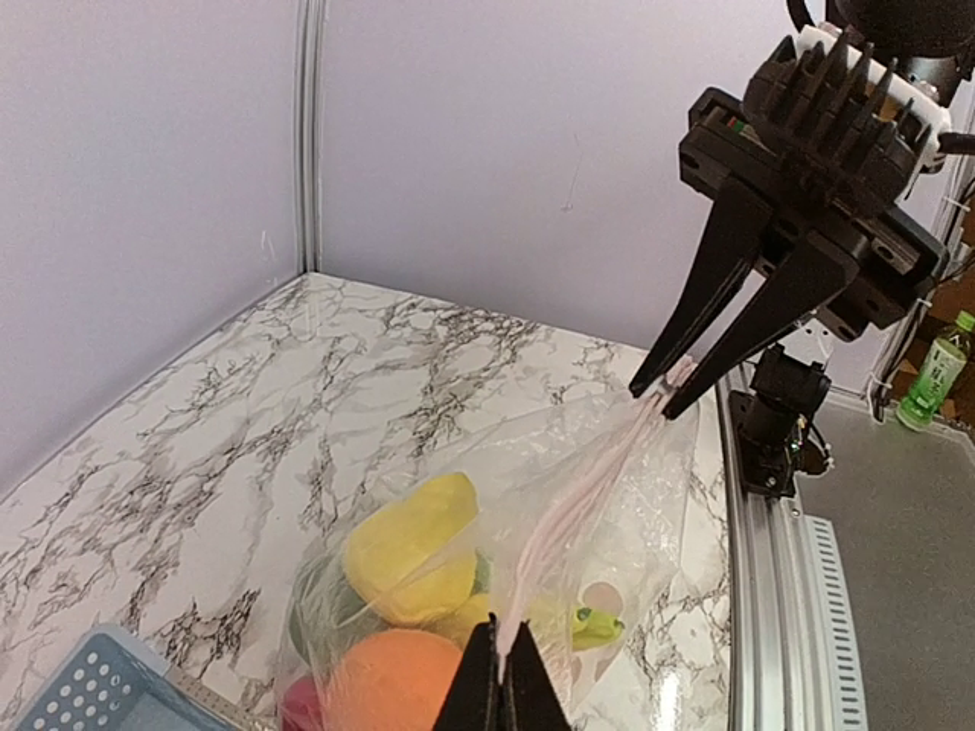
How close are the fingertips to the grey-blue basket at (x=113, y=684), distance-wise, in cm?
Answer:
About 33.0 centimetres
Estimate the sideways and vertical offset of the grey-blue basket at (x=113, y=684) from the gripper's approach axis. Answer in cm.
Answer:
Left by 25.7 centimetres and down by 19.7 centimetres
